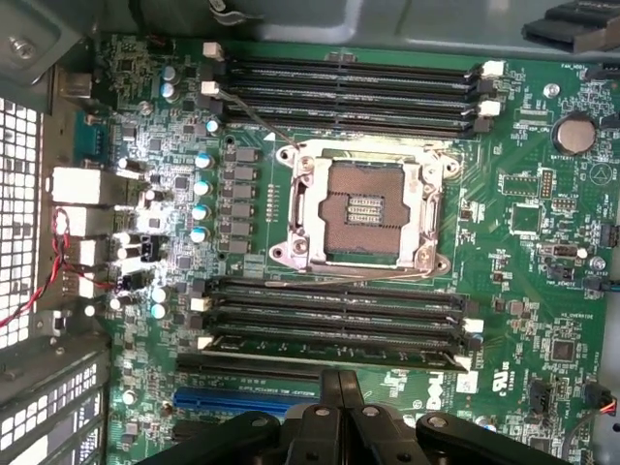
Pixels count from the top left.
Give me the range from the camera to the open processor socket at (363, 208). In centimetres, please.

21.8 cm.

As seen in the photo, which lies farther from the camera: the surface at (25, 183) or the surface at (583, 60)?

The surface at (583, 60).

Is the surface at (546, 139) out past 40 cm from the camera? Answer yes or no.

No.

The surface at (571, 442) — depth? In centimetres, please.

22.1 cm.

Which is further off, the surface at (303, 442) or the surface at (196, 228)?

The surface at (196, 228).

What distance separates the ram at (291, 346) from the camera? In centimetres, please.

20.8 cm.

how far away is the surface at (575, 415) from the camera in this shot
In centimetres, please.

22.0 cm.

